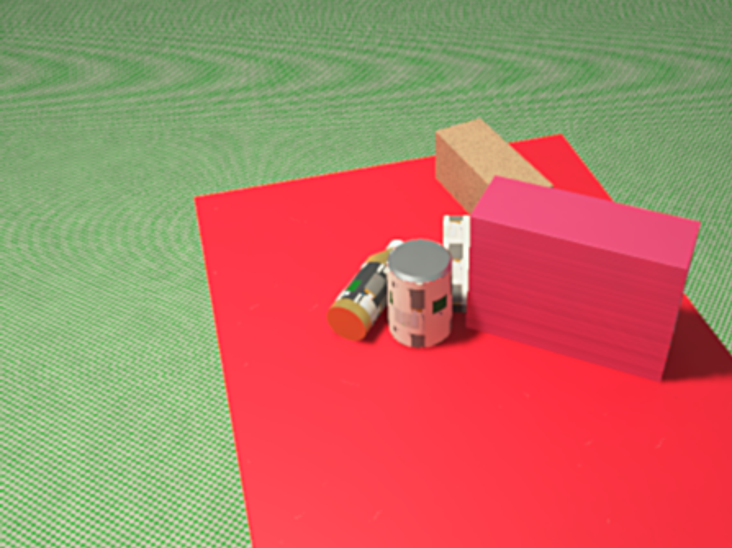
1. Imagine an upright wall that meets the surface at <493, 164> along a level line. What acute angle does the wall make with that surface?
90 deg.
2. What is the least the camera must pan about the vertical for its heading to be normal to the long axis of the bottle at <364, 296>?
63 deg.
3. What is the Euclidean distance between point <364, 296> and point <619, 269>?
29.6 cm.
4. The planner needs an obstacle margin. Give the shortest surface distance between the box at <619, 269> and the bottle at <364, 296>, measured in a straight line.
9.3 cm.
